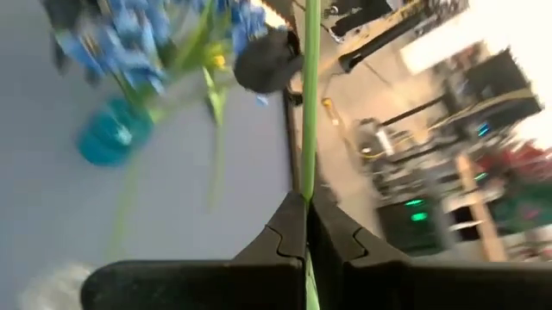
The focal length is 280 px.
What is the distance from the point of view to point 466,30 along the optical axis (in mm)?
3650

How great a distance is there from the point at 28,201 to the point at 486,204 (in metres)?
3.079

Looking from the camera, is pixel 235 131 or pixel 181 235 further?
pixel 235 131

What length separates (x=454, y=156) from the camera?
2851 mm

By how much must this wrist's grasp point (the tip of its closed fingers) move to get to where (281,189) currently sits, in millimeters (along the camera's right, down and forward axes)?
(-9, 56, 505)

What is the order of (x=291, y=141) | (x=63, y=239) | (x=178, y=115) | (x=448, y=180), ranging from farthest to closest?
1. (x=448, y=180)
2. (x=291, y=141)
3. (x=178, y=115)
4. (x=63, y=239)

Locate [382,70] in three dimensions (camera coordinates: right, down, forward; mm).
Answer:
(1593, -1346, 4353)

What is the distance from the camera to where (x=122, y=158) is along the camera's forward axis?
1.230ft

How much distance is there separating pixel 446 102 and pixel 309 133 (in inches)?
140.90

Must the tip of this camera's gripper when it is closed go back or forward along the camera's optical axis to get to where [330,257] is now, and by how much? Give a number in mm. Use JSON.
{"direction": "back", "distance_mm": 38}

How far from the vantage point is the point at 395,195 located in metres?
2.876

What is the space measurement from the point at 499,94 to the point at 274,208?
3.062 m

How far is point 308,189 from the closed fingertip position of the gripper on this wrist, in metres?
0.009

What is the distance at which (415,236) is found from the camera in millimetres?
2409

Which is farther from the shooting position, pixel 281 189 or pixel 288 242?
pixel 281 189

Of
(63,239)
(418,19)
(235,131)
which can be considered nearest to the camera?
(63,239)

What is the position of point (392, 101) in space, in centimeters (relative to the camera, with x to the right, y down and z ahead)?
(163.9, -80.2, 406.7)

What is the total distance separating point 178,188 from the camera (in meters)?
0.438

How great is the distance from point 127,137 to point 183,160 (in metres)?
0.143

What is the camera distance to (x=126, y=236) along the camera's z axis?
35.9 centimetres

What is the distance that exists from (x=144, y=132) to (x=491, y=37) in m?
4.470

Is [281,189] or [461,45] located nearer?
[281,189]

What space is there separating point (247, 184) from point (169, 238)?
187 mm

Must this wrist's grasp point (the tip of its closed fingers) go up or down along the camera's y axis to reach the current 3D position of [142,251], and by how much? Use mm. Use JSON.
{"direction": "down", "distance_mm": 109}

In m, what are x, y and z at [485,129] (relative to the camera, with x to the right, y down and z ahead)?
(2.015, -0.260, 2.722)

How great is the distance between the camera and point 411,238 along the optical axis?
95.48 inches

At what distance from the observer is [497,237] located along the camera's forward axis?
2325 mm
